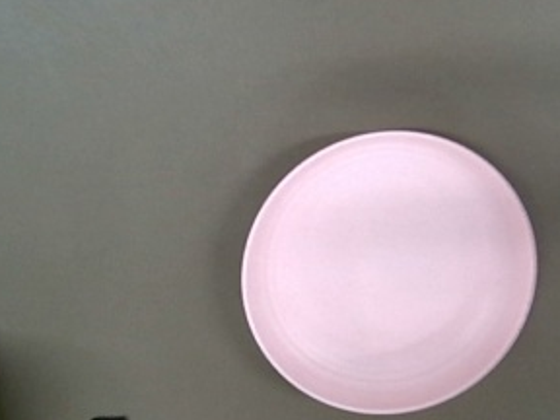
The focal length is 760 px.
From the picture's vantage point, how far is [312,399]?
55.3 cm

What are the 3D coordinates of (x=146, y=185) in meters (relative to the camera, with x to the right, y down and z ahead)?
(-0.086, -0.017, 0.517)

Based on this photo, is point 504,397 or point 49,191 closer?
point 49,191

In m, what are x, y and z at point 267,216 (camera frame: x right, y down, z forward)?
(-0.007, 0.004, 0.504)

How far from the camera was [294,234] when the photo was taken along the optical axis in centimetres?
51.8

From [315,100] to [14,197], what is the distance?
205 millimetres

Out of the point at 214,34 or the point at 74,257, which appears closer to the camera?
the point at 214,34

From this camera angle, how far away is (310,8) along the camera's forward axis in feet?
1.599

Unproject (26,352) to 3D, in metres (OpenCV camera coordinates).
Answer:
(-0.168, 0.096, 0.545)

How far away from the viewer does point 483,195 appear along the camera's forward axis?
0.509 m

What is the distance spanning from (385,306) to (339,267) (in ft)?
0.145

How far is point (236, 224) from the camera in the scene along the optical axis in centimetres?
52.3

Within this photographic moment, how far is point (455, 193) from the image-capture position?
51.1 centimetres

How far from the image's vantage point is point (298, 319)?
20.90 inches

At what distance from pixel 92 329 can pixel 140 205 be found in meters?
0.094

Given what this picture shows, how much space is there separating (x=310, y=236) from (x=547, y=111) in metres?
0.185

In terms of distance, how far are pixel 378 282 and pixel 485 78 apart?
0.525ft

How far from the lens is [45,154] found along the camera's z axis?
1.682 feet

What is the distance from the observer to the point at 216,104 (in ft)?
1.651

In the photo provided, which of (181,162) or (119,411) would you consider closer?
(181,162)

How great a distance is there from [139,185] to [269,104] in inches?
3.99
